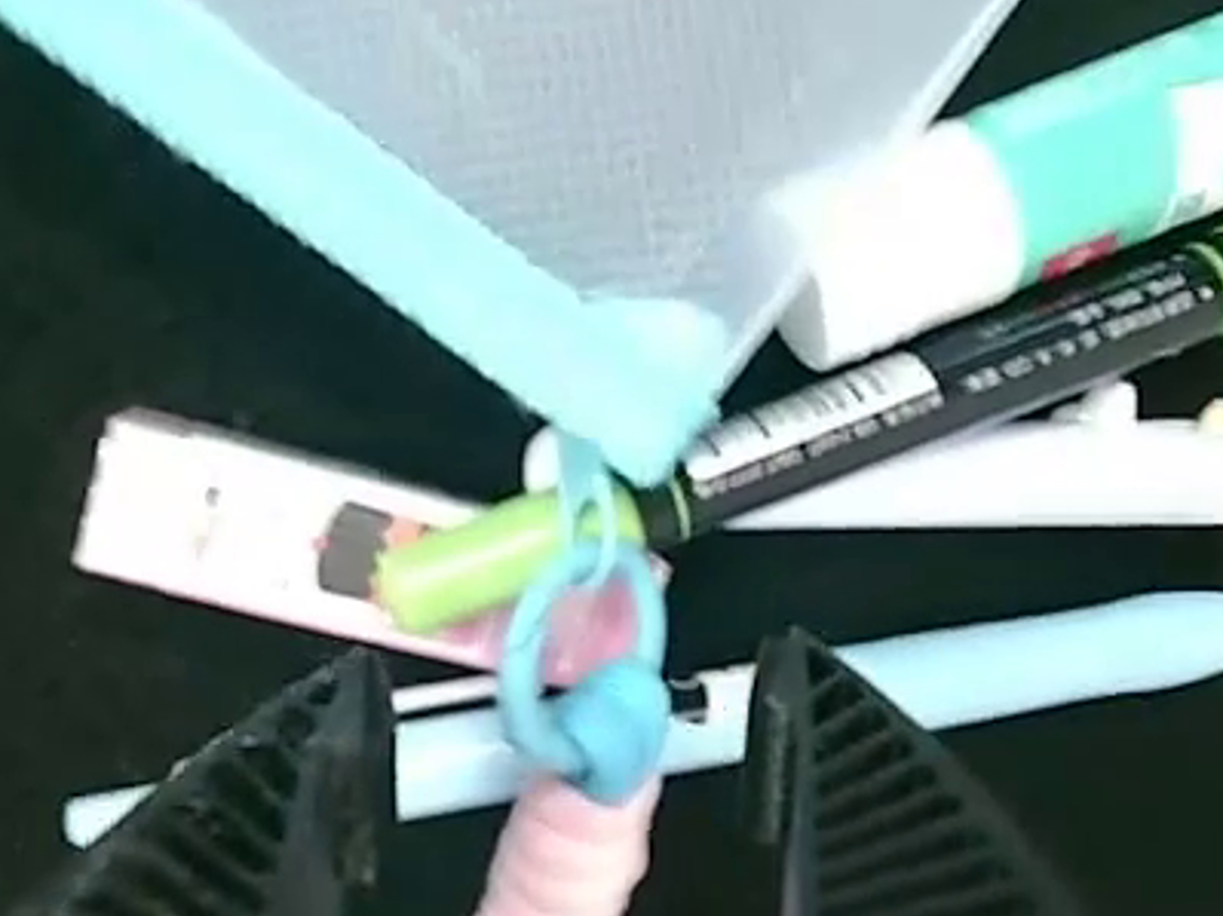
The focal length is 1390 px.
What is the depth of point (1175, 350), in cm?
15.8
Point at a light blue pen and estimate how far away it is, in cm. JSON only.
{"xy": [1019, 663], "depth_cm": 16.7}
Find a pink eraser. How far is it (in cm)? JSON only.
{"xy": [237, 519], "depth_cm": 14.2}
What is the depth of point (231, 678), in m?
0.16
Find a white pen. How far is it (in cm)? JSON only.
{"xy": [1141, 473], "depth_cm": 16.2}
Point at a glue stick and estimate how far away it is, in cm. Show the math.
Location: (1141, 111)
Opposite edges: (1110, 56), (1180, 226)
Apparent size = √((1180 - 1110)² + (226 - 56)²) = 184 px
Physical size ≈ 2.0 cm
Depth = focal length × physical size / apparent size = 1390 × 2.0 / 184 = 15.1 cm
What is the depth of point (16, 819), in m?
0.16
